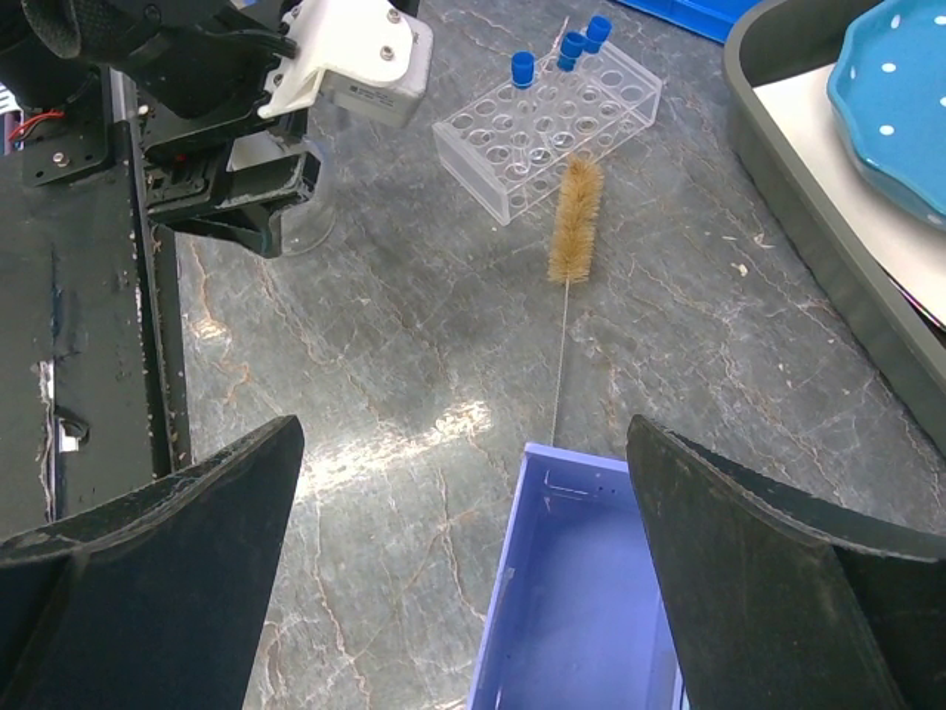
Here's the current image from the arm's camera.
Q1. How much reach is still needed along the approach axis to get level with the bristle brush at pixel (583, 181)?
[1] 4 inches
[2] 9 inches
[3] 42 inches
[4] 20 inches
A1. [2]

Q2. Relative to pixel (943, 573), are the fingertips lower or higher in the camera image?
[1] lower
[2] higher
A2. [2]

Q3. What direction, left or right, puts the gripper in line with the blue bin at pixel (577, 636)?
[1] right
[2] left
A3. [1]

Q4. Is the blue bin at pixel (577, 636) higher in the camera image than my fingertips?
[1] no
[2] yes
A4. [1]

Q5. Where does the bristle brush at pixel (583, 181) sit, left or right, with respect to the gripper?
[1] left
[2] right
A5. [2]

